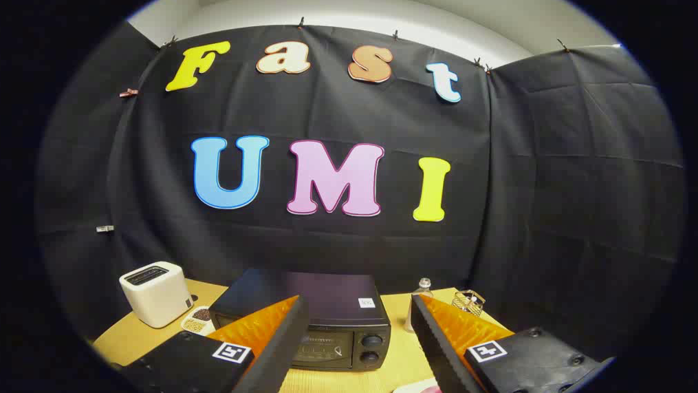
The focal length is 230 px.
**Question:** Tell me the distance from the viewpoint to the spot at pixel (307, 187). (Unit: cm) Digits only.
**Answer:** 83.4

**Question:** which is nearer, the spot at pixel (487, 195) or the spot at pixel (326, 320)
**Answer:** spot at pixel (326, 320)

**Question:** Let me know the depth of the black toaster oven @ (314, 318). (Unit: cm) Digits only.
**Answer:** 32.5

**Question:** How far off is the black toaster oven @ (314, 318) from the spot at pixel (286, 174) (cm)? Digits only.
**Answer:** 61.8

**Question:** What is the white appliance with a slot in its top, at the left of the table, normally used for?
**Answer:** Toasting bread

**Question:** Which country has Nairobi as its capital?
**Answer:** Kenya

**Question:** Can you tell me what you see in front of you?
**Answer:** I see a black toaster oven and a white toaster on a light wooden table between my gripper's fingers, with a black curtain behind them bearing colourful letters that spell "Fast UMI".

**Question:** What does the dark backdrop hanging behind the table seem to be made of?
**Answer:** Fabric

